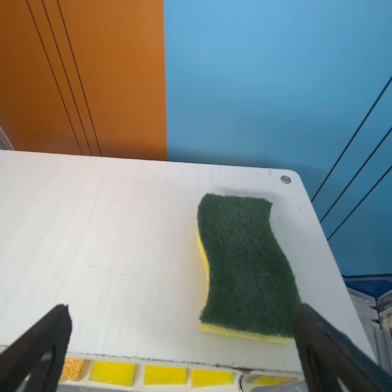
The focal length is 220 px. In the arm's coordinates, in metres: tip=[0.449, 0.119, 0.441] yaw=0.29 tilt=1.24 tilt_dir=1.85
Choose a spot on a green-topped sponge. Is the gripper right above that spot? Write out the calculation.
Green-topped sponge: at (246, 268)
Spot straight below the gripper: (178, 354)
Gap right in the image ≈ 0.052 m
Gap up in the image ≈ 0.047 m
Image right, in the arm's axes = (cos(yaw), sin(yaw)) = (cos(0.29), sin(0.29)) = (0.958, 0.286)
Image up, in the arm's axes = (-sin(yaw), cos(yaw)) = (-0.286, 0.958)
Move = gap right × image right + gap up × image up = 0.052 × (0.958, 0.286) + 0.047 × (-0.286, 0.958) = (0.036, 0.060) m
New position = tip + move = (0.449, 0.119) + (0.036, 0.060) = (0.485, 0.179) m
Length of the move = √(0.036² + 0.060²) = 0.070 m
Lined up (within 0.02 m)? 0.070 ≥ 0.02, so no
